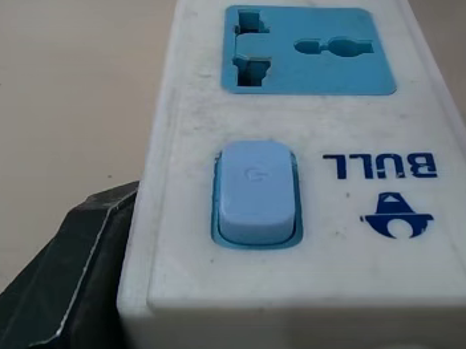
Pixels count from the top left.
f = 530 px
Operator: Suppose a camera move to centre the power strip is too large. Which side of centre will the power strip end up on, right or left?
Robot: left
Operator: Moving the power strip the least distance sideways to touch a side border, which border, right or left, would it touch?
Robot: right
